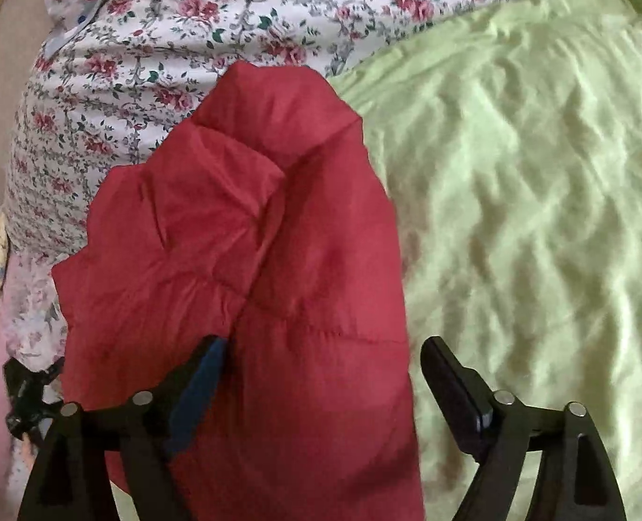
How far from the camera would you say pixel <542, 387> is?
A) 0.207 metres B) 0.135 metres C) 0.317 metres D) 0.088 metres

D) 0.088 metres

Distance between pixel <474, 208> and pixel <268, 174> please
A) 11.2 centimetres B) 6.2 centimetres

A) 11.2 centimetres

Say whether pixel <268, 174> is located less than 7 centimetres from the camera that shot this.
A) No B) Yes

A) No

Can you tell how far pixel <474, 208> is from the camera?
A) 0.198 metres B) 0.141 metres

B) 0.141 metres

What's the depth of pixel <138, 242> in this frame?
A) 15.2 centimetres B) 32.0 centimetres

A) 15.2 centimetres

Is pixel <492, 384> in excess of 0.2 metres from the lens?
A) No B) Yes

A) No

